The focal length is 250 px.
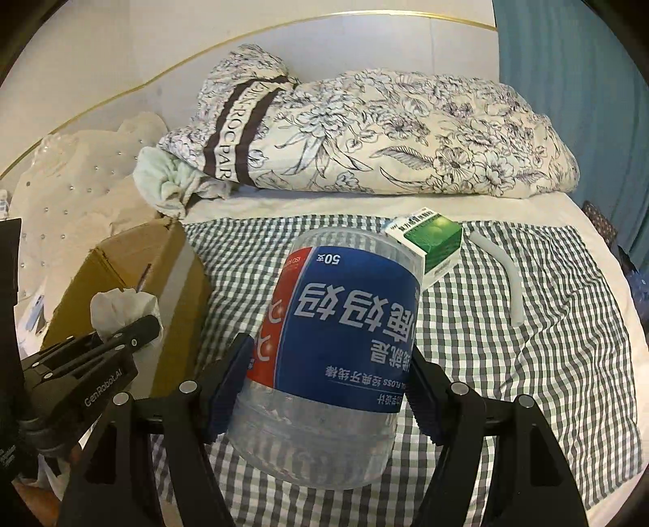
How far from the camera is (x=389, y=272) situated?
0.291ft

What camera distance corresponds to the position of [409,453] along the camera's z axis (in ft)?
0.669

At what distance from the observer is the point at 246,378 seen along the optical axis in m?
0.083

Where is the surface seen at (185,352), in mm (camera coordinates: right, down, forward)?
(-182, 106, 280)

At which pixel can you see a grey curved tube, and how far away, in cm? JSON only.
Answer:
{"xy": [516, 287], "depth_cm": 30.8}

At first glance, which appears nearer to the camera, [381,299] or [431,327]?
[381,299]

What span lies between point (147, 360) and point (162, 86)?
1.747 metres

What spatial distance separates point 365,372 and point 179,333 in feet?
0.944

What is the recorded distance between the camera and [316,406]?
6.7cm

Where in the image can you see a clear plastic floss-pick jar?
(337, 336)

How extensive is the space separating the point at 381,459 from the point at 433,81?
0.861 metres

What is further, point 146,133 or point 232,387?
point 146,133

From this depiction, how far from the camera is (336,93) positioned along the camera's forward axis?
20.70 inches

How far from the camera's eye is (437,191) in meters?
0.495

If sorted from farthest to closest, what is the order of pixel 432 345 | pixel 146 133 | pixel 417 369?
pixel 146 133 → pixel 432 345 → pixel 417 369

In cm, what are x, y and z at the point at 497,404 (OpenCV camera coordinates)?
(6.0, 4.6, 6.3)

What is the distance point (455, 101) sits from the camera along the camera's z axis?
0.543 metres

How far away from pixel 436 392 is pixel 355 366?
29mm

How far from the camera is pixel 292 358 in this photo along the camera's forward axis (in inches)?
2.94
